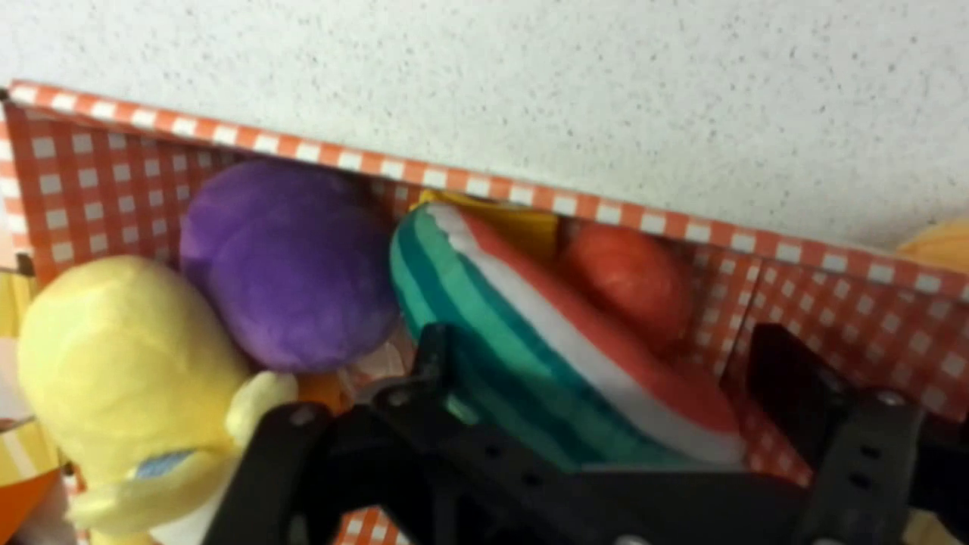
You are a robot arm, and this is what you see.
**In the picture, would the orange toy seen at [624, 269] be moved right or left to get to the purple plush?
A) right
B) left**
B)

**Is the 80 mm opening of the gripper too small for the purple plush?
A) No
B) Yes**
A)

